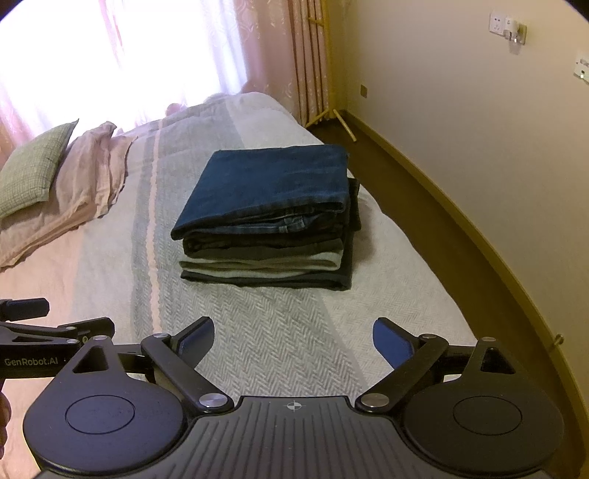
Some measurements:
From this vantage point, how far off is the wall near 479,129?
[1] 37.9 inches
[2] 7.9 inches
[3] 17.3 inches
1

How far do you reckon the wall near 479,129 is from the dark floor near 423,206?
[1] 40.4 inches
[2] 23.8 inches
2

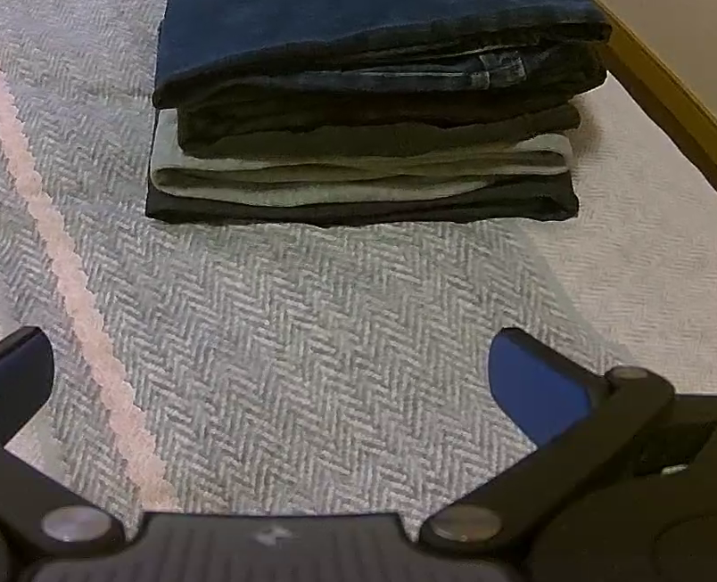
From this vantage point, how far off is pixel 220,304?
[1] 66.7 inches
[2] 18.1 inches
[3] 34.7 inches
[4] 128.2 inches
2

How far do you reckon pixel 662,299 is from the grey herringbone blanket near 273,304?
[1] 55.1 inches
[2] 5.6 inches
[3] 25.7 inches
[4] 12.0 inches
4

